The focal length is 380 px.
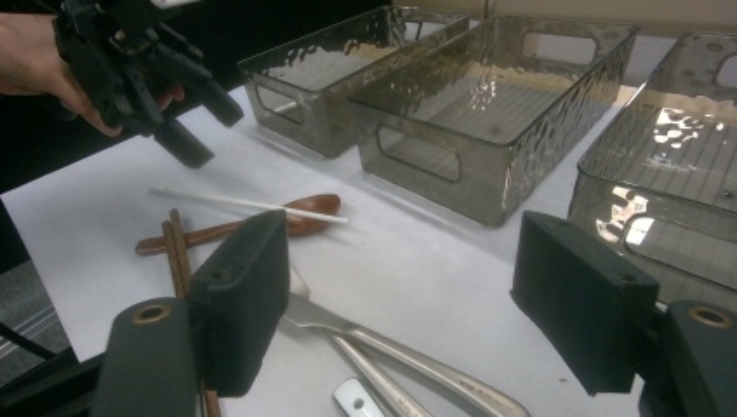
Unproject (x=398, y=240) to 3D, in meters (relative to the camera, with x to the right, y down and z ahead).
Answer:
(0.024, 0.025, 0.298)

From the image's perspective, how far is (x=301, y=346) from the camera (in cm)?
24.0

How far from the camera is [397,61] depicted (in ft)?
1.339

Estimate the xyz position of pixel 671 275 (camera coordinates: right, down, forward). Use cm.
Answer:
(17.1, 3.8, 21.0)

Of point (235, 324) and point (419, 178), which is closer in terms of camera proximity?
point (235, 324)

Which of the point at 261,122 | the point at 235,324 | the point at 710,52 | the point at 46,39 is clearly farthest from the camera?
the point at 261,122

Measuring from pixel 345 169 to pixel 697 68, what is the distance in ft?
1.127

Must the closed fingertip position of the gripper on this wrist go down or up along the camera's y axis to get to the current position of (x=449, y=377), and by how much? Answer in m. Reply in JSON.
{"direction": "down", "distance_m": 0.086}

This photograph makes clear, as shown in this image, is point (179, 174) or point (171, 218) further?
point (179, 174)

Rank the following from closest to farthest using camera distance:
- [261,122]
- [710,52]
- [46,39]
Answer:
[46,39] < [710,52] < [261,122]

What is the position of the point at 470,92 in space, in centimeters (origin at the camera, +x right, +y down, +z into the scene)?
(12.5, -14.2, 46.3)

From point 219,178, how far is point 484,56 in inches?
13.48

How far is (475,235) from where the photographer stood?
0.291 meters

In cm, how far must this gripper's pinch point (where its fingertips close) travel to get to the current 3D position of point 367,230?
20.0

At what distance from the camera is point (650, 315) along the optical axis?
0.067m

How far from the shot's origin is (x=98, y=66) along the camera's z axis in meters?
0.251

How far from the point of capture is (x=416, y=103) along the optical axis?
1.308ft

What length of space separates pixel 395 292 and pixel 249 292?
201 millimetres

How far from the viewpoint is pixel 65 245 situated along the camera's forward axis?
350mm

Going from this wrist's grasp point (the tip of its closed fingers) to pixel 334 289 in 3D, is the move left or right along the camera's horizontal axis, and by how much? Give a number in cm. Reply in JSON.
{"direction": "left", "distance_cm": 3.3}

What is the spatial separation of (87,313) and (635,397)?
1.191ft

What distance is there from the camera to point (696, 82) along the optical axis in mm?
355

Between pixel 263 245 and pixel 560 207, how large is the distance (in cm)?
28.4

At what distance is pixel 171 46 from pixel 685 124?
475 mm

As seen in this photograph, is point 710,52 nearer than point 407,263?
No

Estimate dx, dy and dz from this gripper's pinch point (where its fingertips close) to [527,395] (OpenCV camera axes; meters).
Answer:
(0.076, 0.093, 0.088)

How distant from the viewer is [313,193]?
1.181 feet
